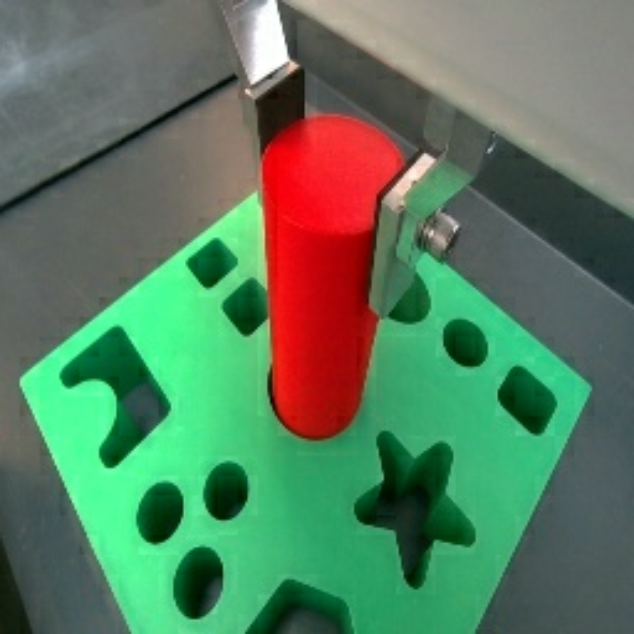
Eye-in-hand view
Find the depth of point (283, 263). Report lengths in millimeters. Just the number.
131
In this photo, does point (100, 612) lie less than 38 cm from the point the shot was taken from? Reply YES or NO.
YES
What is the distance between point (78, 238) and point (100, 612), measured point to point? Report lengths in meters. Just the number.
0.222
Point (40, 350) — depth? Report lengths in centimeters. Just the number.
27.3
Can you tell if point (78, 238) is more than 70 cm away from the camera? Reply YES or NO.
NO
